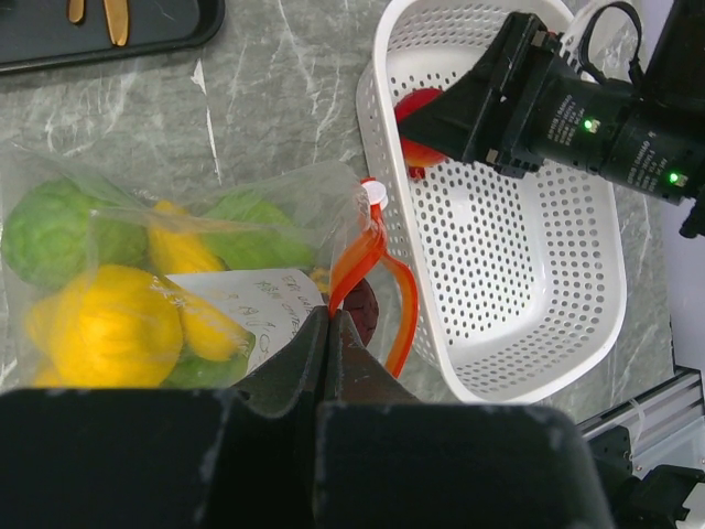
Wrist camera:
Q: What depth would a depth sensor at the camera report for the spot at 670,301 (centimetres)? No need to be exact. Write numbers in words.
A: sixty-six centimetres
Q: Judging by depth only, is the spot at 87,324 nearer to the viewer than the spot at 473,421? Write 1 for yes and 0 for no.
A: 0
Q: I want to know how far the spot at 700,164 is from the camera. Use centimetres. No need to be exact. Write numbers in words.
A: twenty-five centimetres
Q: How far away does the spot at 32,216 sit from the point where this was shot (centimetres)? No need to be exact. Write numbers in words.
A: twenty-six centimetres
